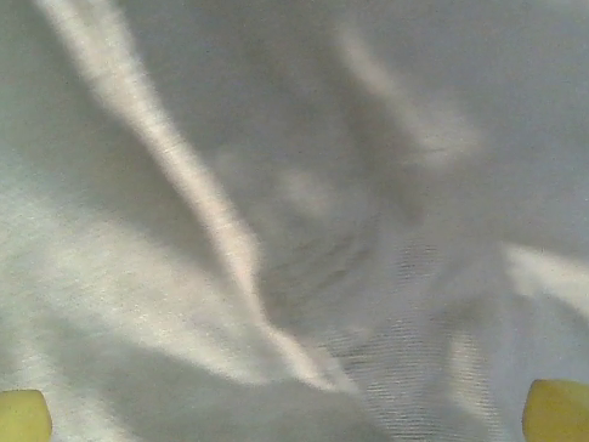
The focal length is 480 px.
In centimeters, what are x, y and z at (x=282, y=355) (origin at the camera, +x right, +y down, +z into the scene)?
(-0.4, 4.0, 14.0)

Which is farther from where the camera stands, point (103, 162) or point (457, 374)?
point (457, 374)

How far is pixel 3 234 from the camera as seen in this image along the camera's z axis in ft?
0.332

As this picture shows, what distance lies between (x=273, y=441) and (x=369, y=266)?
0.062 m

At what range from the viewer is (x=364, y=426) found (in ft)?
0.529

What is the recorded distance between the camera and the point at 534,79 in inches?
6.48

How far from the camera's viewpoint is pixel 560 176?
181 millimetres

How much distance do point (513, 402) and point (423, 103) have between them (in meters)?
0.132

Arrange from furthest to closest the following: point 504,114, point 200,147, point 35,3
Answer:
point 504,114 → point 200,147 → point 35,3

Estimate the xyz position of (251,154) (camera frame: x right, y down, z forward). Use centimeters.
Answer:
(-1.1, -1.7, 12.4)

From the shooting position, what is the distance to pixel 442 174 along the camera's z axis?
6.08 inches

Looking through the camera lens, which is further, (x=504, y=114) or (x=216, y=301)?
(x=504, y=114)

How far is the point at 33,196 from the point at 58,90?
24 mm

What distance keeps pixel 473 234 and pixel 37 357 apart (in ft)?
0.452

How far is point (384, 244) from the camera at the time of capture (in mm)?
150

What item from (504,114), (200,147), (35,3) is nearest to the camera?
(35,3)

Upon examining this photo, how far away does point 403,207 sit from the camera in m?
0.150

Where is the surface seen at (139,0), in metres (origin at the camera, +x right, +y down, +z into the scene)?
(-0.034, -0.049, 0.105)

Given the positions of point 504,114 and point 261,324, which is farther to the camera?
point 504,114

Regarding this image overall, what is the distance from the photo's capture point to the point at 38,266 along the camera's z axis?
0.346ft

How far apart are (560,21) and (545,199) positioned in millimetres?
62

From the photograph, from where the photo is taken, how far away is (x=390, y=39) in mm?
136
